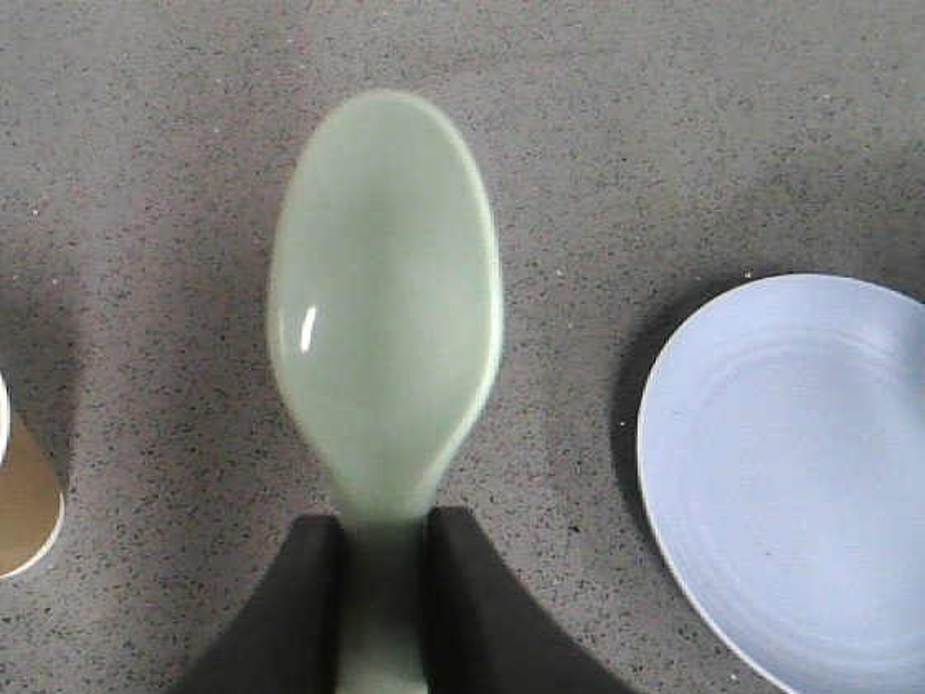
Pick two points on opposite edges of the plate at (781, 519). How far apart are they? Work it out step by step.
Actual span ≈ 20.3 cm
Edge pixels: (781, 276), (781, 686)
Span in the image = 686 - 276 = 410 px
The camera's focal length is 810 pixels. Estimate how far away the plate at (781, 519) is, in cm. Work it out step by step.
Depth = focal length × actual span / span in the image = 810 × 20.3 / 410 = 40.1 cm
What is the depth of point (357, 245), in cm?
13.0
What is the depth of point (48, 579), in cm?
37.2
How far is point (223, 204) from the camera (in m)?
0.46
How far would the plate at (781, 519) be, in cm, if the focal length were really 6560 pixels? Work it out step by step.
Depth = focal length × actual span / span in the image = 6560 × 20.3 / 410 = 324.8 cm
